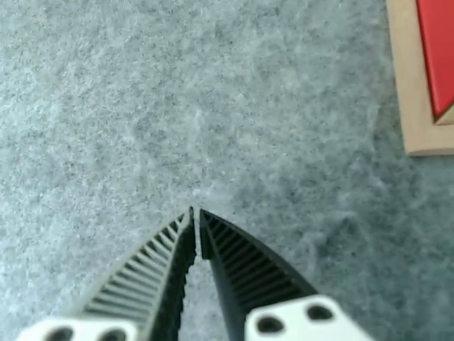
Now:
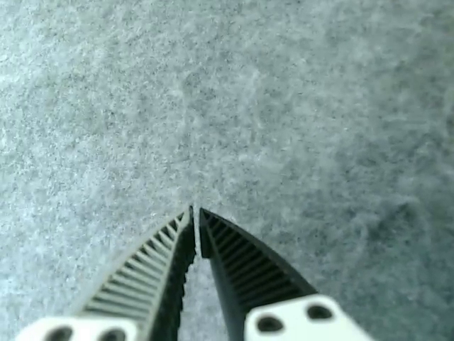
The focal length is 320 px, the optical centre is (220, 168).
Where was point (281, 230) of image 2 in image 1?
hidden
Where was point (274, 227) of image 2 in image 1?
hidden
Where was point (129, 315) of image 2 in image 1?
on the gripper
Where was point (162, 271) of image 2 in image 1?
on the gripper
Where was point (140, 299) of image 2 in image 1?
on the gripper
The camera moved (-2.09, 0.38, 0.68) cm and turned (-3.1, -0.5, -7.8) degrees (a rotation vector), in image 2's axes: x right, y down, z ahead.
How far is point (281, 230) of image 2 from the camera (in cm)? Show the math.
Same point in image 1: hidden, so can't triangulate
Depth by eye ≈ 14.2 cm
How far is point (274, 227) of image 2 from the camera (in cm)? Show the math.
Same point in image 1: hidden, so can't triangulate
Depth by eye ≈ 14.3 cm
